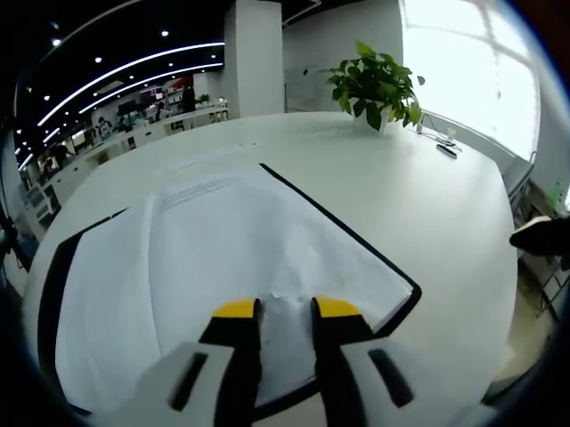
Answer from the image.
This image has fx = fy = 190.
### How far off is the spot at pixel 393,257 from whoever took this picture? Use cm.
Roughly 15.6 cm

### How far off is the spot at pixel 253,168 from whoever took this picture? Use cm.
Roughly 30.7 cm

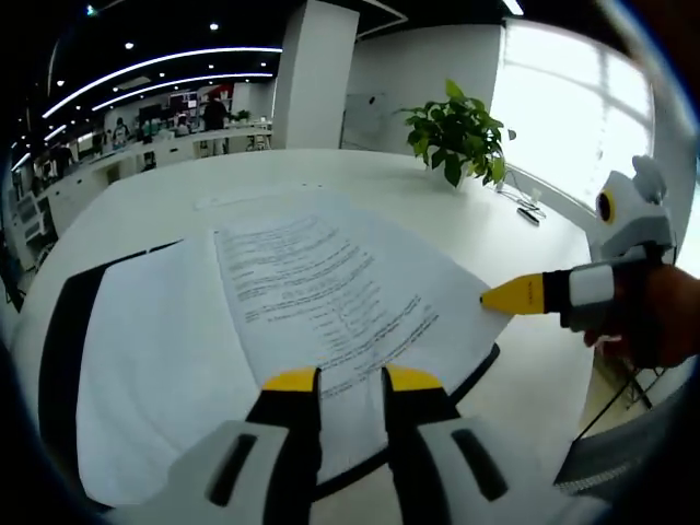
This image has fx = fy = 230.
### How far off is the spot at pixel 413,84 from whoever took this picture? Use cm.
Roughly 219.3 cm

### How far off is the spot at pixel 378,289 from whoever took this picture? Use cm.
Roughly 21.7 cm

